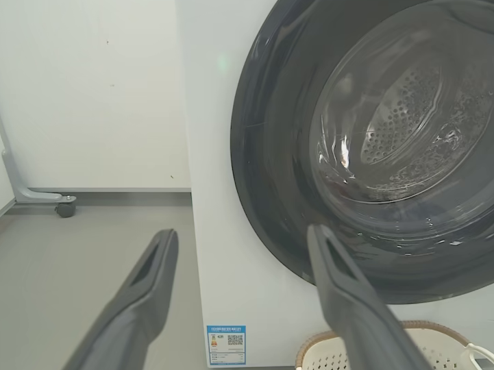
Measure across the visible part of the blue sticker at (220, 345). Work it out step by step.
Physical span ≈ 6.6 cm
Edges: (207, 345), (245, 345)
Span in the image = 245 - 207 = 38 px
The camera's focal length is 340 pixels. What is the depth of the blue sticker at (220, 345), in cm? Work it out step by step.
Depth = focal length * physical span / span in the image = 340 * 6.6 / 38 = 59.1 cm
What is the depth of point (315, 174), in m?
0.46
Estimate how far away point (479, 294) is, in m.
0.55
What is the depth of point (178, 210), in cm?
114.9
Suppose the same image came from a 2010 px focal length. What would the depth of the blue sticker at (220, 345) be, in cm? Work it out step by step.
Depth = focal length * physical span / span in the image = 2010 * 6.6 / 38 = 349.1 cm
